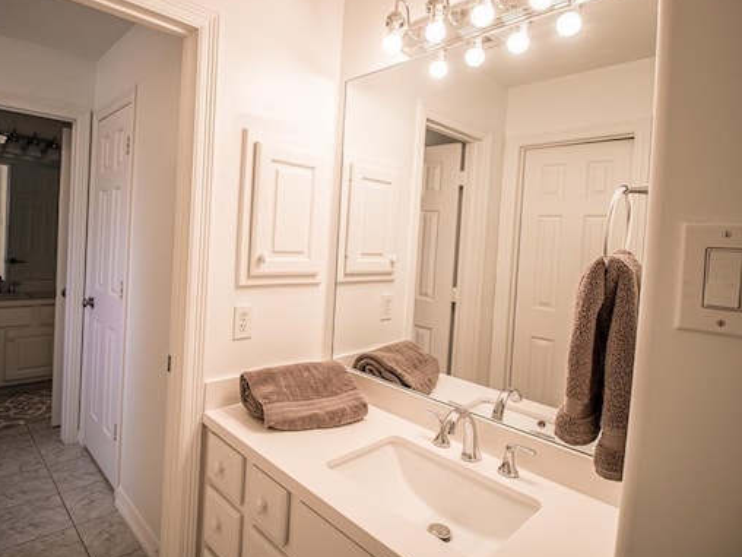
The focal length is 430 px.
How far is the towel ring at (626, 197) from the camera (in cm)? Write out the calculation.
Edge pixels: (635, 185), (607, 263)
True span ~ 19.5 cm
Span in pixels = sqrt((635 - 607)**2 + (263 - 185)**2) = 83 px
Distance = focal length * true span / span in pixels = 430 * 19.5 / 83 = 101.0 cm
